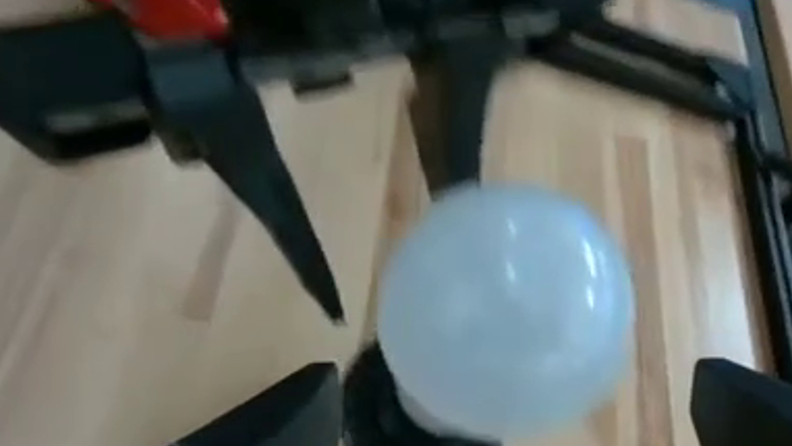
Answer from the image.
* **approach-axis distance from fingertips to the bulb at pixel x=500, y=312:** 2.8 cm.
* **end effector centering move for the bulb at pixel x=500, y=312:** Left by 0.5 cm, up by 0.1 cm.
